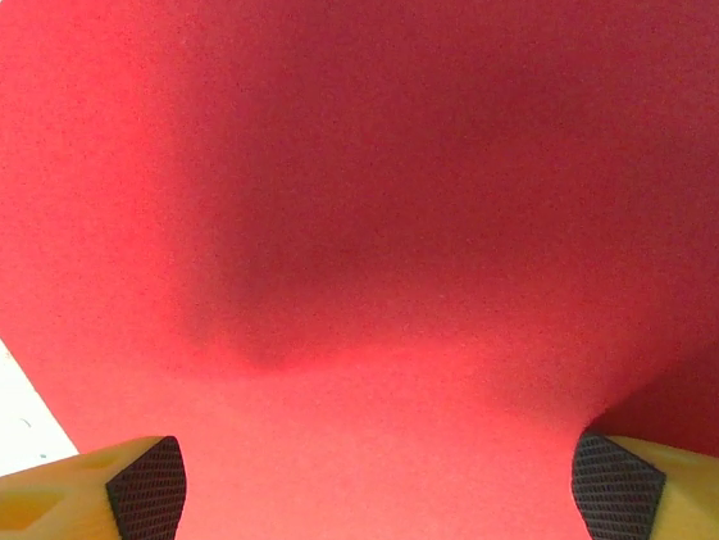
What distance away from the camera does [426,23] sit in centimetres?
7.9

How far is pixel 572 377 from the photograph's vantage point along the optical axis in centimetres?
8.6

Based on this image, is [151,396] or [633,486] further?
[151,396]

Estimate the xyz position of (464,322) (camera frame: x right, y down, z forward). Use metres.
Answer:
(0.019, 0.010, 0.090)

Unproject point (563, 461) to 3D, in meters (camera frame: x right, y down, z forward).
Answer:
(0.038, 0.036, 0.091)

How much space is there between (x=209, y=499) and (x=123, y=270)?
0.06m

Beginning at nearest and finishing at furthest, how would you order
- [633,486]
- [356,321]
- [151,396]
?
[633,486] < [356,321] < [151,396]

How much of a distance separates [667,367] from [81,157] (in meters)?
0.12

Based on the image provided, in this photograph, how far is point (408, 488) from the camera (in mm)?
104

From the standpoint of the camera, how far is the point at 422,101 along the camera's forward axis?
0.270 ft

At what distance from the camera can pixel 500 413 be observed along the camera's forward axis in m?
0.09

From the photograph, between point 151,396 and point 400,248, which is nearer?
point 400,248

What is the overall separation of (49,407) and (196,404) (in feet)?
0.16

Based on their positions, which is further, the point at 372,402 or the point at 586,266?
the point at 372,402

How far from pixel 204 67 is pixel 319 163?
0.03 m

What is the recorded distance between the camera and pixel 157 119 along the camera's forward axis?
0.10 metres

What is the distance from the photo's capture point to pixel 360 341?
0.10 m

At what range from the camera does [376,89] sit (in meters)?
0.08

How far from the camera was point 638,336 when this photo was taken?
0.266 ft

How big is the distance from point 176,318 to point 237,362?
17 millimetres

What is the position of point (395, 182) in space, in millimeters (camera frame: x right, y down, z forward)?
(6, -15, 87)

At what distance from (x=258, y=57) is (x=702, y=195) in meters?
0.08

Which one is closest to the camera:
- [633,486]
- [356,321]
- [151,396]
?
[633,486]
